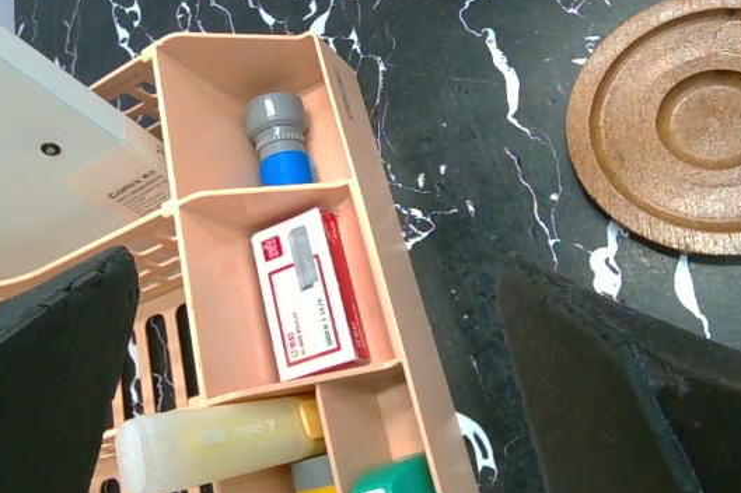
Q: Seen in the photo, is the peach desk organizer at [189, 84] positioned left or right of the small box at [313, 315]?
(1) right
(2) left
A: 2
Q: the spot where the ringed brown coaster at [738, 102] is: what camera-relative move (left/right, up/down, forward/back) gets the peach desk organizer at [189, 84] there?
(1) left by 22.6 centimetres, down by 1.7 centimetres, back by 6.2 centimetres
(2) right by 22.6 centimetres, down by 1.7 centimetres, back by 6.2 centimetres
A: 2
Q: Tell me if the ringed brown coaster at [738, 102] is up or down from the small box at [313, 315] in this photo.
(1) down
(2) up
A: 2
